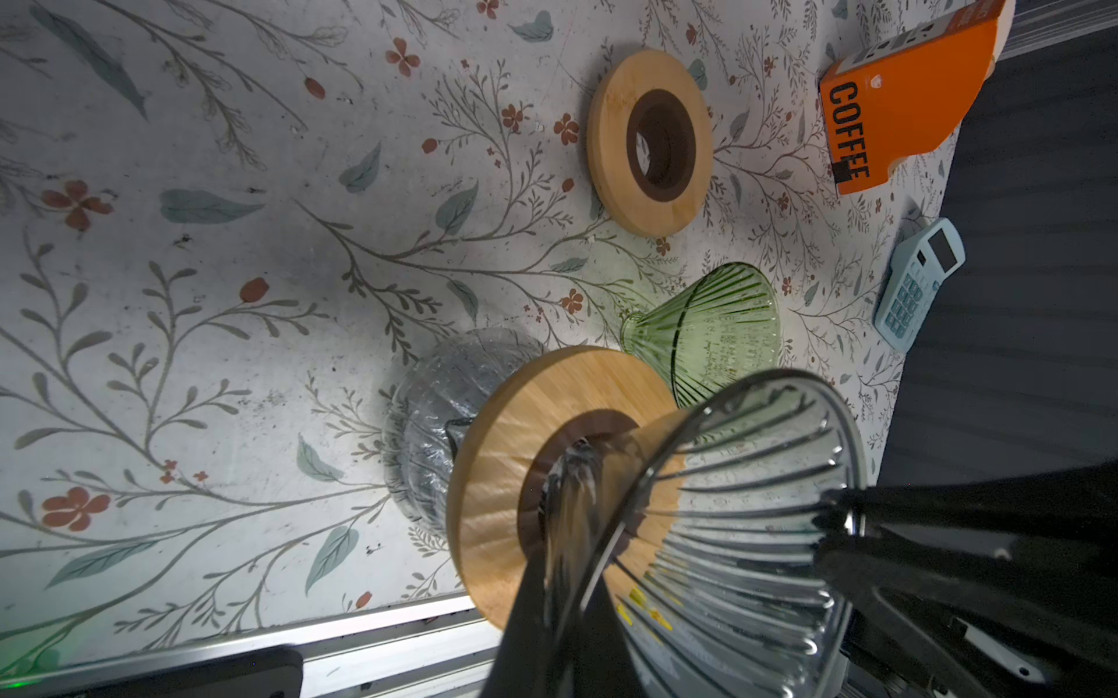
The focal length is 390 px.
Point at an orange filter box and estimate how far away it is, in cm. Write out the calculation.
Pixel: (898, 93)
Opposite edges: (900, 35), (944, 139)
Apparent size = √((944 − 900)² + (139 − 35)²) = 113 px
Real size ≈ 9.0 cm
Distance = focal length × real size / apparent size = 390 × 9.0 / 113 = 31.1 cm
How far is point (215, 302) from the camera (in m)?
0.160
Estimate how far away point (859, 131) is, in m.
0.370
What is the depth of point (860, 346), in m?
0.504
